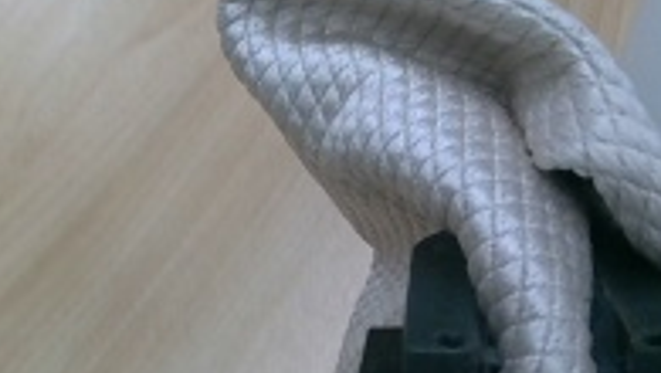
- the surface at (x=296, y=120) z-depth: 106 mm
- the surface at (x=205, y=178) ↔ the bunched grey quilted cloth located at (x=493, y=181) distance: 127 mm
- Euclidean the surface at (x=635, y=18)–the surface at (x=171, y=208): 149 mm
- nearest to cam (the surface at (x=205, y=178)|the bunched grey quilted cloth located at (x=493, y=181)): the bunched grey quilted cloth located at (x=493, y=181)
